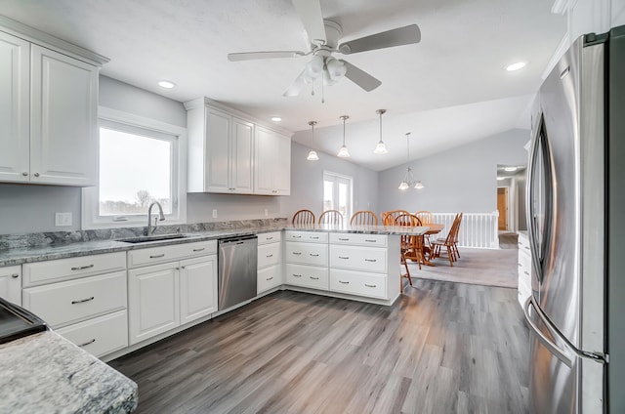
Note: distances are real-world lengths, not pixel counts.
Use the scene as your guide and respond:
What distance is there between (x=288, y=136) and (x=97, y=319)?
3.40m

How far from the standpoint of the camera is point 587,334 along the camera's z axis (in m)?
1.09

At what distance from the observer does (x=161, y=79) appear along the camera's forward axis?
280cm

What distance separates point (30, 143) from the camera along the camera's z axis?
2029 mm

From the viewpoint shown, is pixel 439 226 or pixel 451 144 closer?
pixel 439 226

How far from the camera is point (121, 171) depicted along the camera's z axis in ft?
9.55

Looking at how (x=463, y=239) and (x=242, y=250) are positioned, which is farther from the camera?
(x=463, y=239)

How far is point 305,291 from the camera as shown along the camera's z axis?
154 inches

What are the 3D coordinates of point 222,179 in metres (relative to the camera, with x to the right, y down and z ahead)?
(-1.08, -0.33, 3.52)

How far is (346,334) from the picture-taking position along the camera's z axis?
2.67 m

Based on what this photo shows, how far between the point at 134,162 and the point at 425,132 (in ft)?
19.7

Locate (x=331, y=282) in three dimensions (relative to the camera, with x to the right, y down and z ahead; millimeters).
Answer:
(235, 933, 3633)

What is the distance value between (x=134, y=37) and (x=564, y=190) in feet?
9.04

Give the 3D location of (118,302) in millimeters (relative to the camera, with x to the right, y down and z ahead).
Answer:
(-1457, 715, 2215)

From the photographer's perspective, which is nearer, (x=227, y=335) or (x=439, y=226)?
(x=227, y=335)

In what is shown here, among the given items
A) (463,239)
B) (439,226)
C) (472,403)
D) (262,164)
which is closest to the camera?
(472,403)

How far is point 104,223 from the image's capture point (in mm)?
2695

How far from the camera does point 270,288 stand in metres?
3.78

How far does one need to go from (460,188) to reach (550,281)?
8565 millimetres

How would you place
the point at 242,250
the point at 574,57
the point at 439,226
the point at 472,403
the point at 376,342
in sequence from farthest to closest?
the point at 439,226
the point at 242,250
the point at 376,342
the point at 472,403
the point at 574,57

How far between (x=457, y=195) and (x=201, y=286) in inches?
333

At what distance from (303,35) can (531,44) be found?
1.76 meters

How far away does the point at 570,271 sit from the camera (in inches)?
45.3
